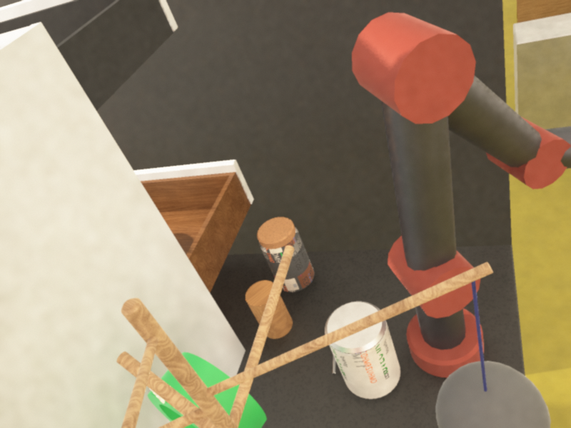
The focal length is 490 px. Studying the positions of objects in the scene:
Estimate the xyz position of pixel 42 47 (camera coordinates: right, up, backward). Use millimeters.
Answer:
(-214, 147, -437)

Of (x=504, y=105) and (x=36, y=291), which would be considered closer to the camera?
(x=36, y=291)

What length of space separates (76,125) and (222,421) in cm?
30.9

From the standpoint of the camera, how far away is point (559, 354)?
55.19 inches

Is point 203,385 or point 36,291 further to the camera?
point 36,291

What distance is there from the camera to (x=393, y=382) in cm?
61.8

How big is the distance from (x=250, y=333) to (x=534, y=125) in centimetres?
49.9

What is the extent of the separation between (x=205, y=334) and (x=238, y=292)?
197 millimetres

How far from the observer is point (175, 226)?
84.5 centimetres

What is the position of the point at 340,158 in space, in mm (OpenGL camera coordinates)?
(113, 116, -1027)

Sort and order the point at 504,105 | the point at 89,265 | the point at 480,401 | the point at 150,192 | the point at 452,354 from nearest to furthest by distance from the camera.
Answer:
the point at 480,401 < the point at 89,265 < the point at 504,105 < the point at 452,354 < the point at 150,192

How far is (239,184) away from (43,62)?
15.55 inches

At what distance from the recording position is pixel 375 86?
40.1 centimetres

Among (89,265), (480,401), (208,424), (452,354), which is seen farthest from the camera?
(452,354)

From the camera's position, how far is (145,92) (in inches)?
40.79

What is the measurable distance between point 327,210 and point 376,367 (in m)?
0.59

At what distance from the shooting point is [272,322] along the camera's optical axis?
721mm

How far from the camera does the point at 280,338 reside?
74.3 centimetres

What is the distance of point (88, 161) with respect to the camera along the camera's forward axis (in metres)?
0.48

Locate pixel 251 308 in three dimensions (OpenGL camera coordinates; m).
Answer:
(-0.049, -0.136, -0.711)

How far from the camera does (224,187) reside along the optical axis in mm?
761

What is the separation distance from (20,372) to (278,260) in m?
0.41
